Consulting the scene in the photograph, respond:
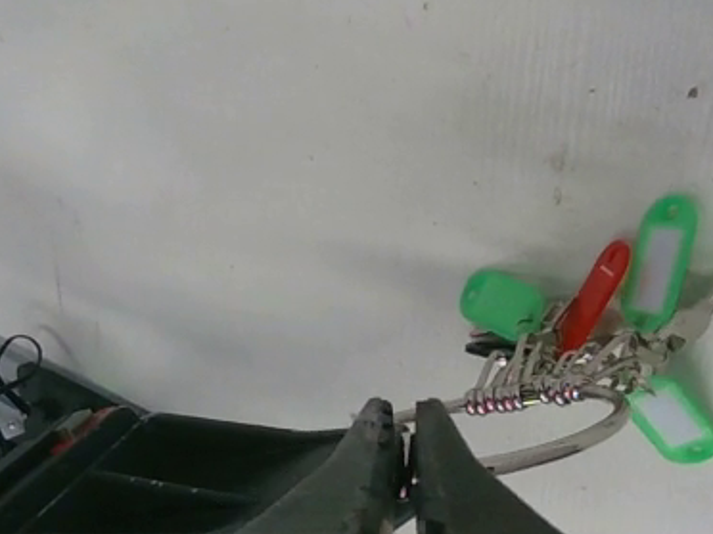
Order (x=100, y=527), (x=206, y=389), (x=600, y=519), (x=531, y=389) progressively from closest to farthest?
1. (x=100, y=527)
2. (x=531, y=389)
3. (x=600, y=519)
4. (x=206, y=389)

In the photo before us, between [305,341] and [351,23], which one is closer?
[351,23]

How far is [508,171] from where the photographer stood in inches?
11.59

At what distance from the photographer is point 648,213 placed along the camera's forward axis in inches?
10.29

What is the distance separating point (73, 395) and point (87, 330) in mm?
54

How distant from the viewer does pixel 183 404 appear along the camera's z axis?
0.47 m

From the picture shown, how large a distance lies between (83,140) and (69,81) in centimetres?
3.4

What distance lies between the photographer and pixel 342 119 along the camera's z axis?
1.116 feet

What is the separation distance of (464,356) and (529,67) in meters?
0.12

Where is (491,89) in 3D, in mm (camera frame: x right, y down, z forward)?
(53, -68, 291)

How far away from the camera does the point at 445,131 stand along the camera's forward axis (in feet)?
1.01

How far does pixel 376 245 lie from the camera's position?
343 millimetres

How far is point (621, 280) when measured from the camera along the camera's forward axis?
0.27 metres

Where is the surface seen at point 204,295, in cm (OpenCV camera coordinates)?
(-8.5, 1.7, 42.8)

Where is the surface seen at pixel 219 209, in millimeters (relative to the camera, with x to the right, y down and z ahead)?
(-71, -30, 404)

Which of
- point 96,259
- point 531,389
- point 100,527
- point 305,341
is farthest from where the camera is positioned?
point 96,259

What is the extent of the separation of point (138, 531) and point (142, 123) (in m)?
0.29

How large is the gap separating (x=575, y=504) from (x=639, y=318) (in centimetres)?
9.4

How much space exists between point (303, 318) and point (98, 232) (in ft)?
0.56

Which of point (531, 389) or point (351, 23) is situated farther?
point (351, 23)

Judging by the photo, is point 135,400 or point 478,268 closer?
point 478,268

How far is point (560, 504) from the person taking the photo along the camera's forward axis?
0.31 metres

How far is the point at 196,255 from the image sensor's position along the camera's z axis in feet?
1.39
